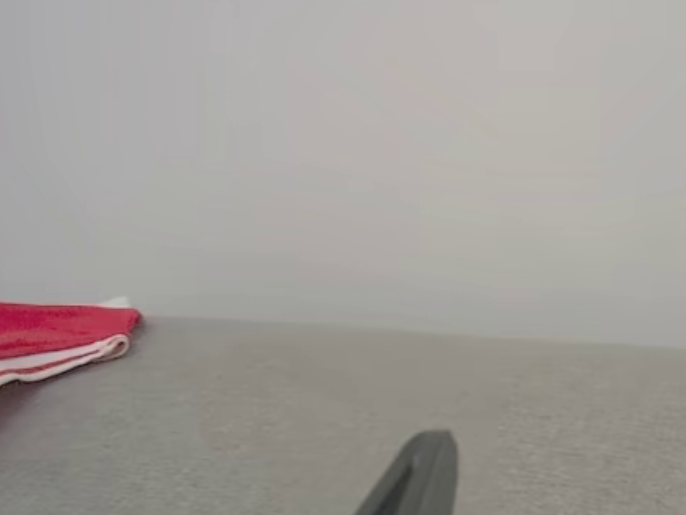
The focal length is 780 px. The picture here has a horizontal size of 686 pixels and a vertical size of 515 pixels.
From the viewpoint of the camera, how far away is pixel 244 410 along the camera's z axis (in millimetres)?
433

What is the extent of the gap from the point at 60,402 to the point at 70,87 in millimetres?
357

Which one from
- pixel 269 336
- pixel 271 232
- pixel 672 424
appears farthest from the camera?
pixel 271 232

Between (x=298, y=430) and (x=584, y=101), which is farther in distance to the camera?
(x=584, y=101)

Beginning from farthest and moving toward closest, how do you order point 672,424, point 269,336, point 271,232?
point 271,232
point 269,336
point 672,424

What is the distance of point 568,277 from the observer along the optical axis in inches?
24.91

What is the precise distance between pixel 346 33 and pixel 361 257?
0.18 m

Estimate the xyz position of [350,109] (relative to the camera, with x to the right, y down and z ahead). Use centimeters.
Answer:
(0.7, -11.8, 66.1)

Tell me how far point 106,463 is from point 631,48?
42.5cm

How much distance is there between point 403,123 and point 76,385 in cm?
30.1

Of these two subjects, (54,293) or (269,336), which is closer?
(269,336)

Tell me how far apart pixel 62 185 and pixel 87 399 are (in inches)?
14.38

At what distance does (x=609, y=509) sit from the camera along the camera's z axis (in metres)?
0.29

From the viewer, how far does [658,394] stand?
0.37m

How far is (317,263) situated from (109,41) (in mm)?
239

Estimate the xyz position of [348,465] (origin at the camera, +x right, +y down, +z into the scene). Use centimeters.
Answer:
(0.2, 9.3, 35.9)

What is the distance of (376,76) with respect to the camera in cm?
64.2

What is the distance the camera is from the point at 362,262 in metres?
0.71

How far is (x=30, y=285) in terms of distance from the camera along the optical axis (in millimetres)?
860

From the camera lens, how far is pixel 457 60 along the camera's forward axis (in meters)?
0.61

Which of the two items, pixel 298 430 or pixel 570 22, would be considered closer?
pixel 298 430

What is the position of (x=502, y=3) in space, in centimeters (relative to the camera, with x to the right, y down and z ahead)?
(11.4, -18.7, 57.9)

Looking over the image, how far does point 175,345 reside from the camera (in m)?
0.54
